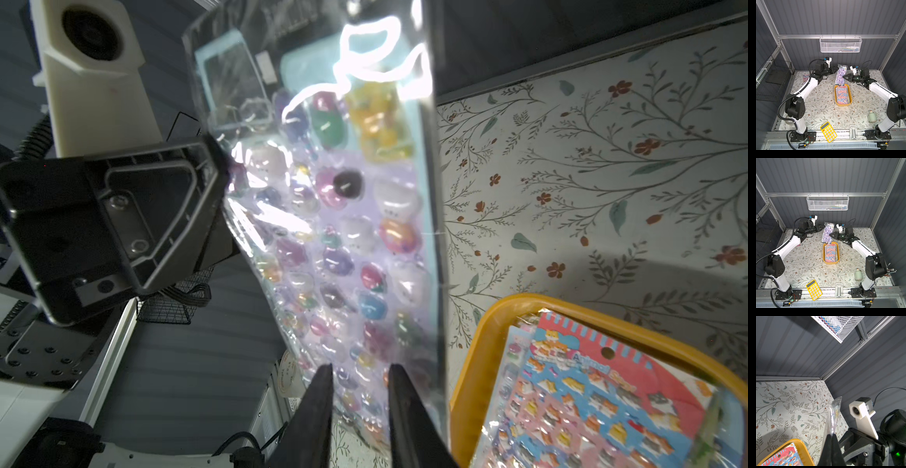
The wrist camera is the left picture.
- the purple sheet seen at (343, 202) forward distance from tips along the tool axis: 0.8 cm.
